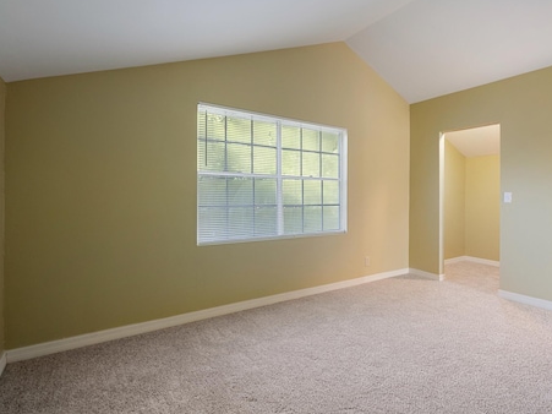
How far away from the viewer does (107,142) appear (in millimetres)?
2877

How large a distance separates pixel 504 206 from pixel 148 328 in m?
4.03

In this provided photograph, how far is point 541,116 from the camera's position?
10.5ft

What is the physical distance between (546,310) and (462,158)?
3.30m

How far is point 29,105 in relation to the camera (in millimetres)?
2616

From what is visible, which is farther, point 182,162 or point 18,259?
point 182,162

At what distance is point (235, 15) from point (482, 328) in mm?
3291

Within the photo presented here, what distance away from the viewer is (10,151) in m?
2.58

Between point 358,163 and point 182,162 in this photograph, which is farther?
point 358,163

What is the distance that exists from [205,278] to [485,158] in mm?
5145

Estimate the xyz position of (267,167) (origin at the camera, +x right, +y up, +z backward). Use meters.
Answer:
(-0.07, 0.46, -3.75)

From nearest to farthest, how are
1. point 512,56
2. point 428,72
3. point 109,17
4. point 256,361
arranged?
1. point 109,17
2. point 256,361
3. point 512,56
4. point 428,72

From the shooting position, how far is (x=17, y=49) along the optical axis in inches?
81.0

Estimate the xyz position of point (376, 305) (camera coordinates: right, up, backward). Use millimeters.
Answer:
(1125, -1081, -3524)

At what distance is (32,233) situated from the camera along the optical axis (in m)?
2.67

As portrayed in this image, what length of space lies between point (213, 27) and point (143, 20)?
53cm

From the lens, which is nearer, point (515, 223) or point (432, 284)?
point (515, 223)

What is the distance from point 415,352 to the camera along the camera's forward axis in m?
2.44

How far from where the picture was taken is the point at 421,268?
4.69 meters

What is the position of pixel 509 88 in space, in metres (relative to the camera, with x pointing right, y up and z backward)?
(2.75, 1.39, -3.48)

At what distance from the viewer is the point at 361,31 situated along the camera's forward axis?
3.70 meters

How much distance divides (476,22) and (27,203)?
4166mm

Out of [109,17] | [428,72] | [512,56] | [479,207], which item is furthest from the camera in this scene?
[479,207]
